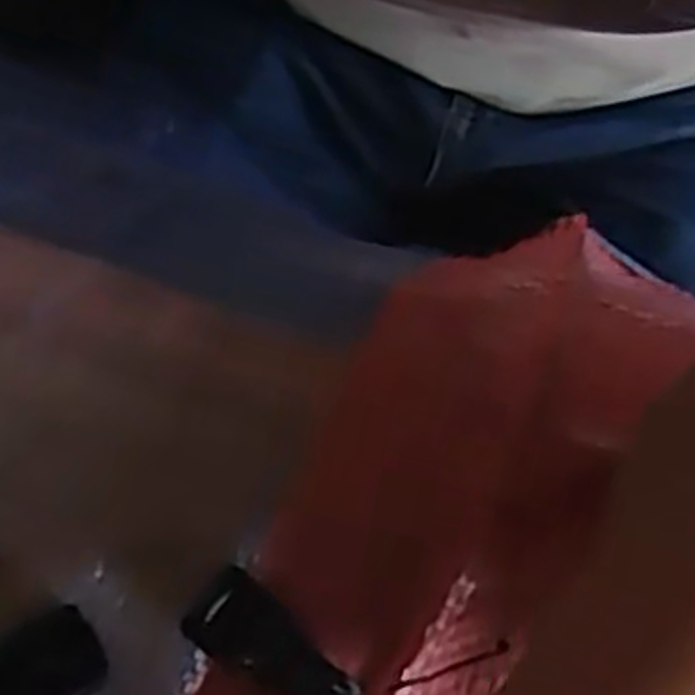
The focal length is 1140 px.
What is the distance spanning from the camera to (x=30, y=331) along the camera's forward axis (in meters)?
0.31

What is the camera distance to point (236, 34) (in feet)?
1.46

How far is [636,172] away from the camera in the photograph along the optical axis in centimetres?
45.5

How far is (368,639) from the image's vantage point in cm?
28.3

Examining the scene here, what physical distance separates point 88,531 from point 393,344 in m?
0.10

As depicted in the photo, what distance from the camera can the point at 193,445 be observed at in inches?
11.73

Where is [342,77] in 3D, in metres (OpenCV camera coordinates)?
(-0.002, -0.106, 0.456)

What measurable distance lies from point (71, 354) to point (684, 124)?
269mm

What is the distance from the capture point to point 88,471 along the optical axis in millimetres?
298

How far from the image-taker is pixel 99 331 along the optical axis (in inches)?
12.16

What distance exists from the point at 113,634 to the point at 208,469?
48 millimetres

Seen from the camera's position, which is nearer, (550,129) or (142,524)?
(142,524)

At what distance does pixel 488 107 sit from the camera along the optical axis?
1.490 feet

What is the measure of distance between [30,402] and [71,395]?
1.1cm

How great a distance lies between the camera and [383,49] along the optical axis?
440mm

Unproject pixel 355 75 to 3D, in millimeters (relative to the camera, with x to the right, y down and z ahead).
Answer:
(3, -106, 454)

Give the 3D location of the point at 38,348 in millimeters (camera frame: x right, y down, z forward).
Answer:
(-84, 0, 309)

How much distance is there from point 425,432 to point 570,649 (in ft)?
0.30

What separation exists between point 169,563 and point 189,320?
65 mm

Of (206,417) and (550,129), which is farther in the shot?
(550,129)
